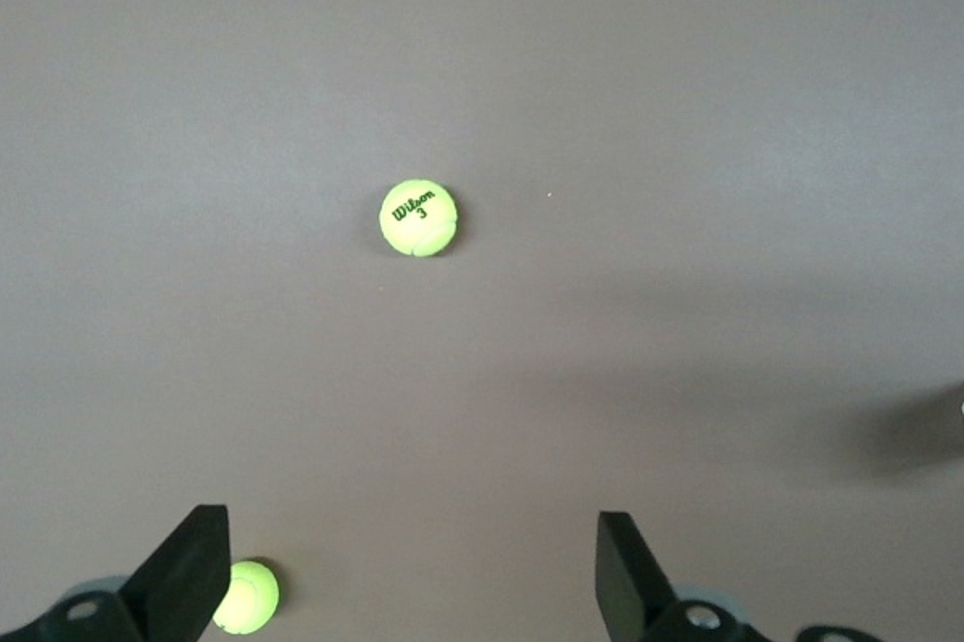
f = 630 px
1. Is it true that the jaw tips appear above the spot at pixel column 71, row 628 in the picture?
yes
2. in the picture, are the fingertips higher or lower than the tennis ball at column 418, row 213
lower
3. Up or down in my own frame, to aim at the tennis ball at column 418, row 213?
up
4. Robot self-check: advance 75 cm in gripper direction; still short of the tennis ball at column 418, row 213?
no
